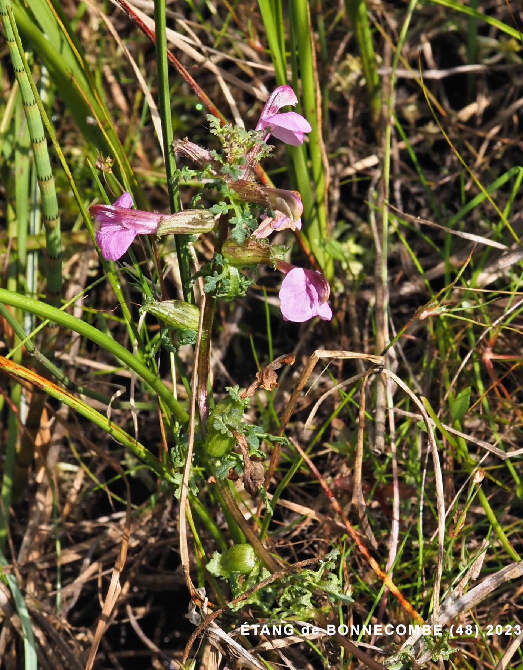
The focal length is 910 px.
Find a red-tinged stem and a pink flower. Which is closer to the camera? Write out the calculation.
Red-tinged stem: at (359, 539), depth: about 20.8 cm
Pink flower: at (142, 224), depth: about 17.2 cm
Comparison: 17.2 < 20.8
Closer: pink flower
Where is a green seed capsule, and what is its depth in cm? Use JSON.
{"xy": [215, 435], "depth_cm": 17.8}
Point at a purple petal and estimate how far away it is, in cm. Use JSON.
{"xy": [126, 218], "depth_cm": 17.1}
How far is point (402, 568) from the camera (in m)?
0.22
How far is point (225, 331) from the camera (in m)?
0.27
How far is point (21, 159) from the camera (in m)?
0.25
